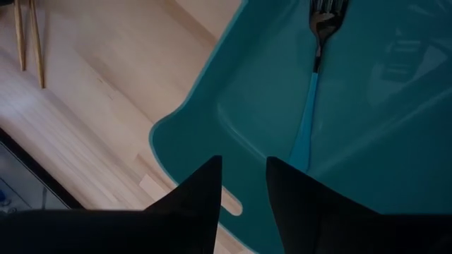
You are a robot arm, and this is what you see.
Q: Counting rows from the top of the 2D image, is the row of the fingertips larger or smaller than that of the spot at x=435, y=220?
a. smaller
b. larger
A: a
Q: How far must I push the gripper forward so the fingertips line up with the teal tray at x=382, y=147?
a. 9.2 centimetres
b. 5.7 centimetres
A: b
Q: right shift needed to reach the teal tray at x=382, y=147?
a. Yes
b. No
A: a
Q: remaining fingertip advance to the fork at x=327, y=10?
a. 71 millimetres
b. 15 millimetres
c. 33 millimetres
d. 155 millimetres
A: a
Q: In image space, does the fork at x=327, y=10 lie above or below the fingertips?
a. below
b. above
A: b
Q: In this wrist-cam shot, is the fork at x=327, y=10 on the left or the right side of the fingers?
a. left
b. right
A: b
